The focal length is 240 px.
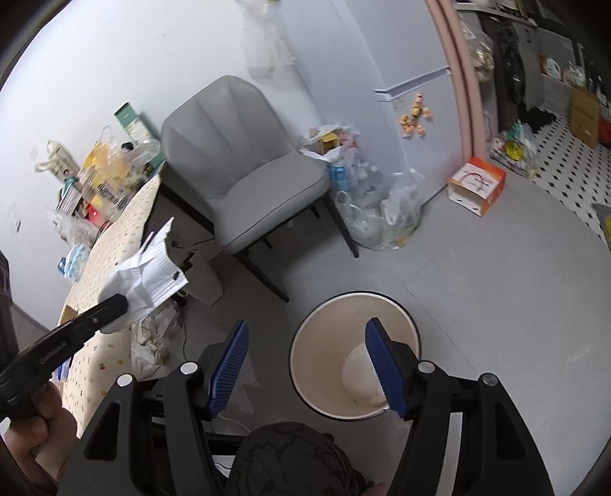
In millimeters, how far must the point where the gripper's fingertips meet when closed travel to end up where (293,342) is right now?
336

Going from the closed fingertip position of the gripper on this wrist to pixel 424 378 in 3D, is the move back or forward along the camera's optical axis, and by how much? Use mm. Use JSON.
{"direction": "back", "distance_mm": 63}

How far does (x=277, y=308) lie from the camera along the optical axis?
3.470 ft

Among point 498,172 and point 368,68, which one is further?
point 498,172

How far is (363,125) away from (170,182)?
3.062 feet

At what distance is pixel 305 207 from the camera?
730mm

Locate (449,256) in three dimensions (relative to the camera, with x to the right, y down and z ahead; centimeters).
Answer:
(57.3, -2.2, 80.9)

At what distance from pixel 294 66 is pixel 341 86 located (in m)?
0.335

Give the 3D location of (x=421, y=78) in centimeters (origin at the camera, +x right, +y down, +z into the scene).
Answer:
(41.8, -66.5, 57.5)

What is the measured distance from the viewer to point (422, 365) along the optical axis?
0.072 meters

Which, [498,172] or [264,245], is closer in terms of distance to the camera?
[498,172]

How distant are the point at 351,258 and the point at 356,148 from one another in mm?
512

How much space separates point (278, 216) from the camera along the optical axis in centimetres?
71.6

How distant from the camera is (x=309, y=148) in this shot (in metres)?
1.031

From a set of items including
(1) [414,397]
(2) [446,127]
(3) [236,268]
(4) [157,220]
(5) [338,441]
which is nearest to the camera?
(1) [414,397]

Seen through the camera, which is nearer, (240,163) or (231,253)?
(231,253)

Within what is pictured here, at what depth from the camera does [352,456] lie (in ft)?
1.861

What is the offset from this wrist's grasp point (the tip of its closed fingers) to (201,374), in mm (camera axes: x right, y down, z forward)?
(-39, 4, -58)

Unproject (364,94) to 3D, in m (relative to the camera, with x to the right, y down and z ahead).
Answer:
(0.211, -0.607, 0.671)

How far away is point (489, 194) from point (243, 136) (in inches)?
42.31

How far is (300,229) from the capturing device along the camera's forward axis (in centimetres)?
126.4

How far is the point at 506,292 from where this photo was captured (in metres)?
0.618

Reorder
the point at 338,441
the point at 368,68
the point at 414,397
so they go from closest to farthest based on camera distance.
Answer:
the point at 414,397, the point at 368,68, the point at 338,441

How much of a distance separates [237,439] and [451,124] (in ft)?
4.252

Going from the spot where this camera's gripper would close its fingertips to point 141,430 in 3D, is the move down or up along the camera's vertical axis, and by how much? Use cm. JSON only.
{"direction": "down", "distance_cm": 1.8}

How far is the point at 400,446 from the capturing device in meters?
0.523

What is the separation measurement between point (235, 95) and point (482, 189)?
43.79 inches
